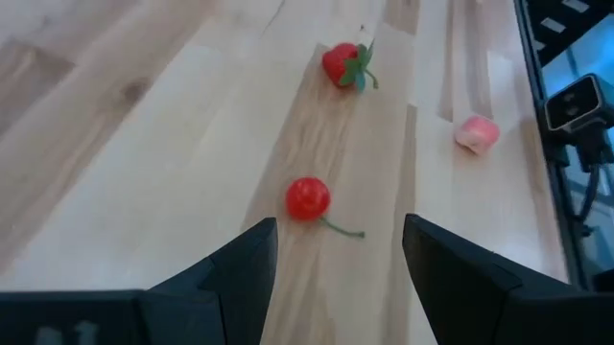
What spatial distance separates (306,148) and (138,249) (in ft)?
0.379

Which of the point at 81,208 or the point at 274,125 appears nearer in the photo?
the point at 81,208

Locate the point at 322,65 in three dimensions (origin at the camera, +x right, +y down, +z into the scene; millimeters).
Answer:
(11, -91, 255)

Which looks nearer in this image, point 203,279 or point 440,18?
point 203,279

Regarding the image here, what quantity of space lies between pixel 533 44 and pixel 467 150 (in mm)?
248

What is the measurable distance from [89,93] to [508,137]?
330mm

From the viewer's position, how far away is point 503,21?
1.297 ft

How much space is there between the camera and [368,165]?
220 mm

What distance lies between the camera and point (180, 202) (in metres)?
0.170

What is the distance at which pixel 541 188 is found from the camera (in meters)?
0.262

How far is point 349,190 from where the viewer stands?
0.206 m

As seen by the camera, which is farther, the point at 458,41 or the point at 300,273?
the point at 458,41

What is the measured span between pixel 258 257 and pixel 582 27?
0.791 metres

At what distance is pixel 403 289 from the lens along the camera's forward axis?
0.184 metres

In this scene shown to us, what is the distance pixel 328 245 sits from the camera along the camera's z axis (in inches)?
7.22

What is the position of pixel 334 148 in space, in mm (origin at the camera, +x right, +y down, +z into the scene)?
(17, -19, 218)

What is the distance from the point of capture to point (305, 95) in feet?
0.770

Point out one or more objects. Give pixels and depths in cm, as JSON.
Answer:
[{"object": "small red cherry", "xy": [309, 198], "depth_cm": 17.2}]
